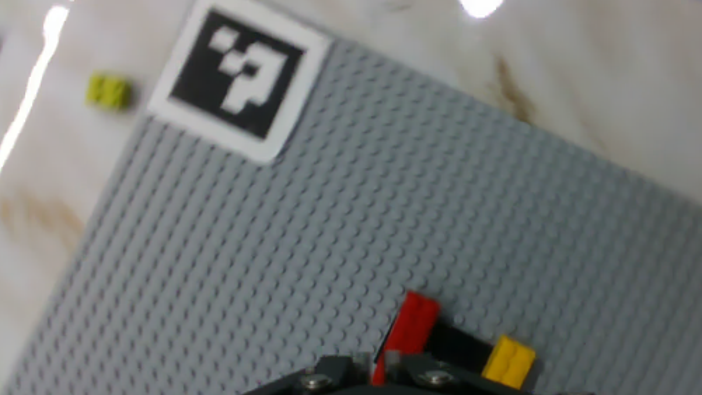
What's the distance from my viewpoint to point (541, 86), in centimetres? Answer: 30 cm
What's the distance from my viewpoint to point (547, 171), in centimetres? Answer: 30 cm
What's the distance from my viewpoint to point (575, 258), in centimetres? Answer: 30 cm
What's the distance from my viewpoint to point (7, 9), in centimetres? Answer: 32 cm
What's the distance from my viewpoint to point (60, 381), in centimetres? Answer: 31 cm
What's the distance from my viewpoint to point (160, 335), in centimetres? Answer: 31 cm
